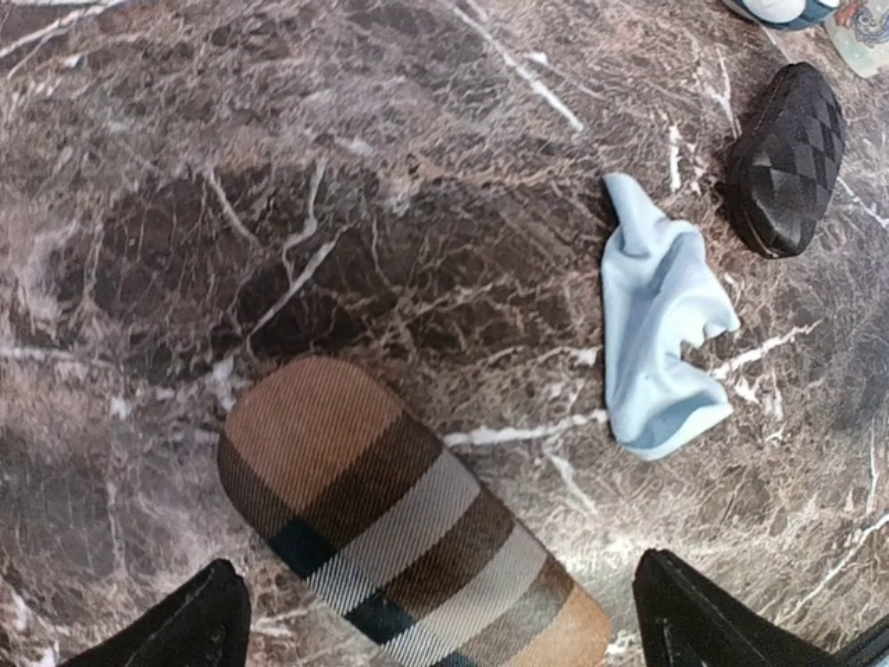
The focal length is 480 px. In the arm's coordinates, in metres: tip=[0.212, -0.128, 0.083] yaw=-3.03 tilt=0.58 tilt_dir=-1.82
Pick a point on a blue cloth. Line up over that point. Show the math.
Blue cloth: pixel (664, 299)
Going straight down, the gripper lands at: (416, 542)
Error right in the image ≈ 0.100 m
Error up in the image ≈ 0.074 m
Image right, in the arm's axes = (cos(yaw), sin(yaw)) = (cos(-3.03), sin(-3.03)) = (-0.994, -0.111)
Image up, in the arm's axes = (-sin(yaw), cos(yaw)) = (0.111, -0.994)
Move = error right × image right + error up × image up = 0.100 × (-0.994, -0.111) + 0.074 × (0.111, -0.994) = (-0.091, -0.085) m
Goal = tip + move = (0.212, -0.128) + (-0.091, -0.085) = (0.121, -0.213) m
Length of the move = √((-0.091)² + (-0.085)²) = 0.125 m
Lined up before moving (within 0.02 m)? 0.125 ≥ 0.02, so no
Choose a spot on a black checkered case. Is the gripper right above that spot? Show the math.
Black checkered case: pixel (785, 159)
Going straight down, the gripper lands at: (416, 542)
Error right in the image ≈ 0.180 m
Error up in the image ≈ 0.144 m
Image right, in the arm's axes = (cos(yaw), sin(yaw)) = (cos(-3.03), sin(-3.03)) = (-0.994, -0.111)
Image up, in the arm's axes = (-sin(yaw), cos(yaw)) = (0.111, -0.994)
Move = error right × image right + error up × image up = 0.180 × (-0.994, -0.111) + 0.144 × (0.111, -0.994) = (-0.163, -0.163) m
Goal = tip + move = (0.212, -0.128) + (-0.163, -0.163) = (0.049, -0.291) m
Length of the move = √((-0.163)² + (-0.163)²) = 0.231 m
Lined up (within 0.02 m)? 0.231 ≥ 0.02, so no
